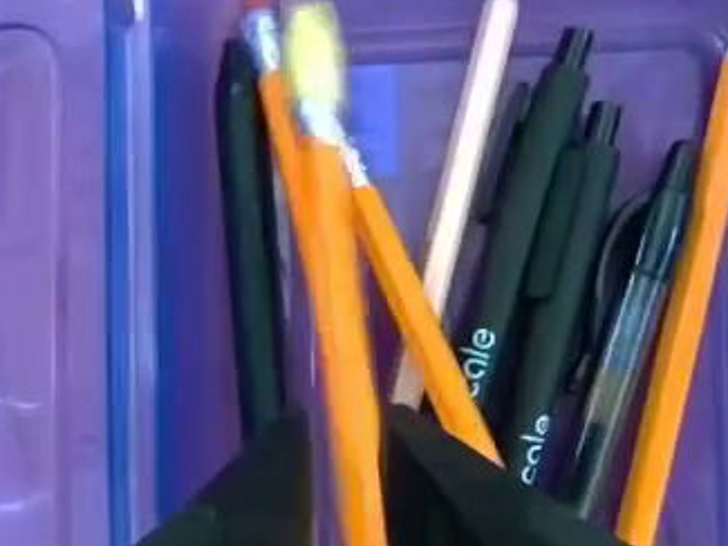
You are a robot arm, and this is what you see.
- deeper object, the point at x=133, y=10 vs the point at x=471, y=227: point at x=471, y=227
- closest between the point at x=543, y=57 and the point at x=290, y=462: point at x=290, y=462
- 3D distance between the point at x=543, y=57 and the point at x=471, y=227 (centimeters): 4.0
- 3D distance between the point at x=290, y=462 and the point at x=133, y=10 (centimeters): 9.1
